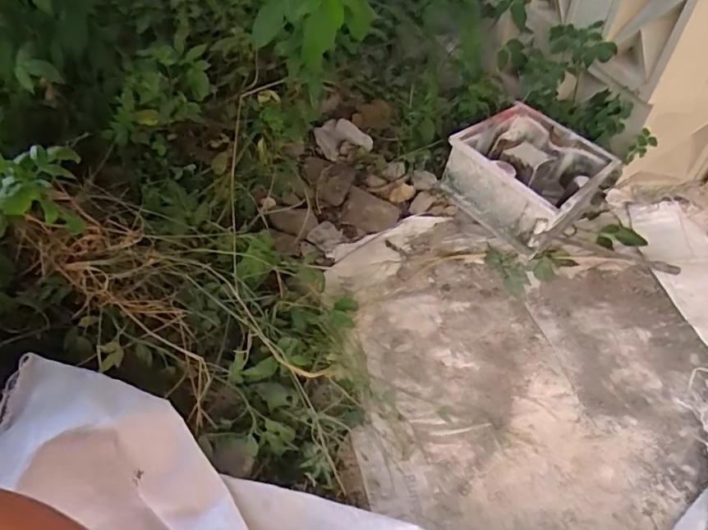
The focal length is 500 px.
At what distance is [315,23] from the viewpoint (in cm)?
52.0

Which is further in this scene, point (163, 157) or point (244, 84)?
point (244, 84)

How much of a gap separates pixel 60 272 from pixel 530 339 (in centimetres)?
64.3

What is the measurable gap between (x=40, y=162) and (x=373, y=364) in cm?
45.9

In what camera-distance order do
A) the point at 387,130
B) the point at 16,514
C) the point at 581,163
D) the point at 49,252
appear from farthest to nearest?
1. the point at 387,130
2. the point at 581,163
3. the point at 49,252
4. the point at 16,514

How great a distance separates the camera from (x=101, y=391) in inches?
19.65

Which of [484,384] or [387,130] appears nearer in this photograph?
[484,384]

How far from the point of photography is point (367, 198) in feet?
2.937

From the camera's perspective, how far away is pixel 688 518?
570 mm

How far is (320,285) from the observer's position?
0.737 m

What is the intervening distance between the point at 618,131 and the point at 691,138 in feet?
0.478

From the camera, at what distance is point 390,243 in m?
0.859

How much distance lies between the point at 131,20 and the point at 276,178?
0.981 feet

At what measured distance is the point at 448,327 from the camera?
761 mm

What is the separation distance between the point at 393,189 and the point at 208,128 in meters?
0.342

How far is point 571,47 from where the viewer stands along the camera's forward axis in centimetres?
103.2

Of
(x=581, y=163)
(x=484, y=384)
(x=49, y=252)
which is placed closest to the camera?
(x=49, y=252)

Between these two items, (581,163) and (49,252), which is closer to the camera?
(49,252)

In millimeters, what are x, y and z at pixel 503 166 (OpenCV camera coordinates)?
(253, -168, 843)

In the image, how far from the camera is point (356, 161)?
918 mm

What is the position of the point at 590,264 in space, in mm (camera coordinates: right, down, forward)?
(416, -1, 872)

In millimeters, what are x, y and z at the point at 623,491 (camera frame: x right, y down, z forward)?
(325, 274, 599)

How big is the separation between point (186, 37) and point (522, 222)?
62.0 centimetres
